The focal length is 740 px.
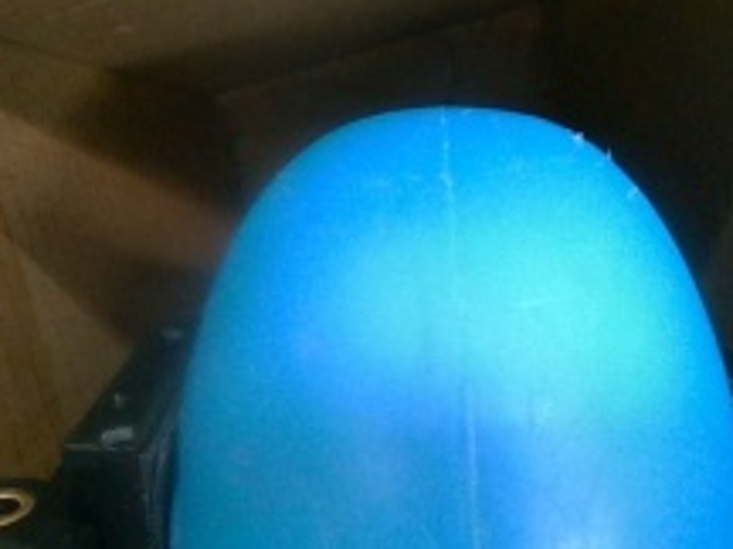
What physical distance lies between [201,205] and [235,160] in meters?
0.036

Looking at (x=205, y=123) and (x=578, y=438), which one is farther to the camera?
(x=205, y=123)

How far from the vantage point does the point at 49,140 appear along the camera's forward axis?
0.108 m

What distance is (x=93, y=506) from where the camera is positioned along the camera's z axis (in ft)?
0.229

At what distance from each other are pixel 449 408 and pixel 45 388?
0.153 feet

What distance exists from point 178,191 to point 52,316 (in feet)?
0.237

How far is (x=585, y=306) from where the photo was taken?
0.231 feet

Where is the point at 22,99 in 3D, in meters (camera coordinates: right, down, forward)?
(-0.048, -0.024, 0.102)

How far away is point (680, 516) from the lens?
0.215 feet

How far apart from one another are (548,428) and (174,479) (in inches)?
1.51

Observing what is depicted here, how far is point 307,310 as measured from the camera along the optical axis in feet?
0.235

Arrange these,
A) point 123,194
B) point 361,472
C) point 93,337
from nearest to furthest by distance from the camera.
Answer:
1. point 361,472
2. point 93,337
3. point 123,194

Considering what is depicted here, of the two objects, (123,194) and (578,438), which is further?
(123,194)

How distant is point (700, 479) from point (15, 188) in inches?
3.45

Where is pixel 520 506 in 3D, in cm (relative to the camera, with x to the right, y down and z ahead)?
(1.3, 2.0, 6.3)

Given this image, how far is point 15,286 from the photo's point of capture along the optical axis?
93mm

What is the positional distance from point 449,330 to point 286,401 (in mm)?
17

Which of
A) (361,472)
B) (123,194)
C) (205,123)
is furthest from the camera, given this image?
(205,123)

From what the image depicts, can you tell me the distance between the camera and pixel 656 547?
64mm

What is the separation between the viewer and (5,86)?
0.320 ft

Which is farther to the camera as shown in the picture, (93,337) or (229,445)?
(93,337)

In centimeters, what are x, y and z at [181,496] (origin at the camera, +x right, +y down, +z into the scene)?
(-1.9, 2.3, 7.4)

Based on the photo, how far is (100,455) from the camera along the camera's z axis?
6.9 cm
